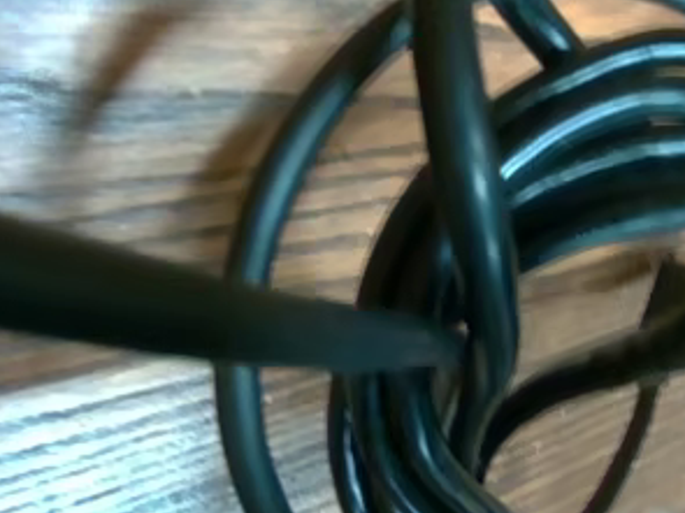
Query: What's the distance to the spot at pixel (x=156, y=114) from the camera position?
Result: ~106 millimeters
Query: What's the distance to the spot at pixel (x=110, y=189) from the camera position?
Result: ~106 millimeters
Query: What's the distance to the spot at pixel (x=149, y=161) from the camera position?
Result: ~108 millimeters
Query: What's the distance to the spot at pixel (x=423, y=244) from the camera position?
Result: ~94 millimeters
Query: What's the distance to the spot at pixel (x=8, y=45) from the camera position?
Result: ~96 millimeters
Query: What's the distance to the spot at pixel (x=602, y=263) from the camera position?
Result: ~160 millimeters
